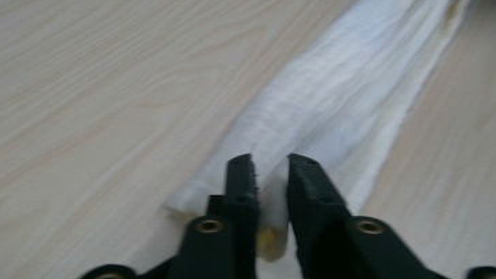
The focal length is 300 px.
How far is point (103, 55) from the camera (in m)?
0.22
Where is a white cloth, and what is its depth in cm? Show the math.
Location: (326, 114)
Edge pixels: (279, 73), (382, 162)
Size in pixels = sqrt((382 - 279)^2 + (162 - 73)^2) = 136 px
Physical size ≈ 8.7 cm
Distance from the camera = focal length * physical size / size in pixels = 300 * 8.7 / 136 = 19.2 cm
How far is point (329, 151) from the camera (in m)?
0.18
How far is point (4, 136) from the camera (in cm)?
17.7
